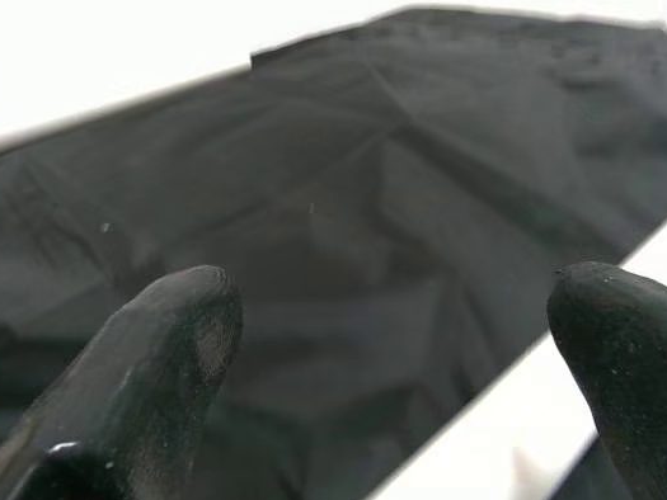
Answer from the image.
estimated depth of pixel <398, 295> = 228 millimetres
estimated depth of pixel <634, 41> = 493 millimetres
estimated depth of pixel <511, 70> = 459 millimetres
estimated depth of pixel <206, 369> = 81 millimetres
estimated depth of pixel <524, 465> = 138 millimetres
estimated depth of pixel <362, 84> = 472 millimetres
